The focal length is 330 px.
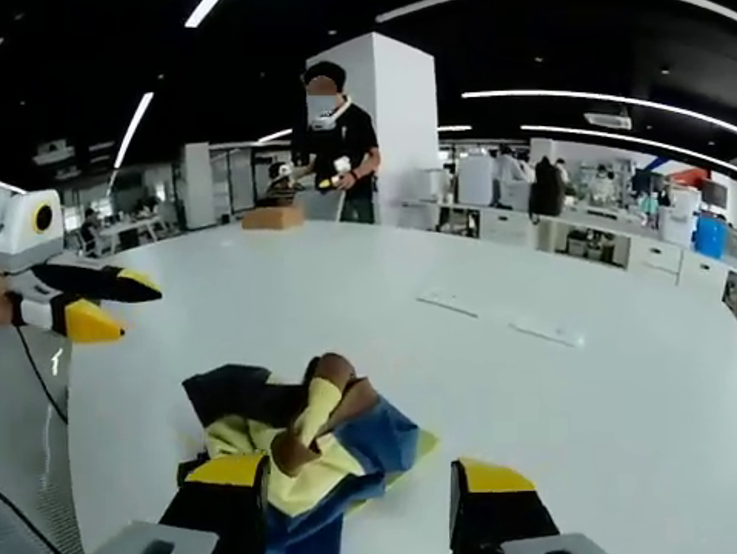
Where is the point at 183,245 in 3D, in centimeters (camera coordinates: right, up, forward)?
(-81.3, 15.5, 127.3)

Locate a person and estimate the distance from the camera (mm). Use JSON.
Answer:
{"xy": [334, 139], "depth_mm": 1643}

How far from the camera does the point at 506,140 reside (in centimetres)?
536.8

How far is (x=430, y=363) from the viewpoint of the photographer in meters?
0.372

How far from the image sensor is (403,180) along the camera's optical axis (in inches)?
124.27

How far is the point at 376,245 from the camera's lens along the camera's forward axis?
3.333 ft

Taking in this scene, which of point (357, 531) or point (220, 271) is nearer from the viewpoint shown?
point (357, 531)

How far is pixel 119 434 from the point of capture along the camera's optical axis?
0.231 m

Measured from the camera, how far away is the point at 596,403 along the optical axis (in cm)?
27.1

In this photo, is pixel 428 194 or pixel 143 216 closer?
pixel 428 194

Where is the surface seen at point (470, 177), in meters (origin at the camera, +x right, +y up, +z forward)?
(0.816, 0.807, 2.449)

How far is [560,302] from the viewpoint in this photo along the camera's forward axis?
54.4 cm

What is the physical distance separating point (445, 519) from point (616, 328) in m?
0.458

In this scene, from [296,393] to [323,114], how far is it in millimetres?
1718

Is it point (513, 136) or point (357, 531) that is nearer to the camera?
point (357, 531)

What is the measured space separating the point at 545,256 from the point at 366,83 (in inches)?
106.74

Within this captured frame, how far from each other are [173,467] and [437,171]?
2780 millimetres

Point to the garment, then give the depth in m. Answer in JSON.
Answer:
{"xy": [296, 439], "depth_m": 0.151}

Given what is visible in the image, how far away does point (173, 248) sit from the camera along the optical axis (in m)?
1.227
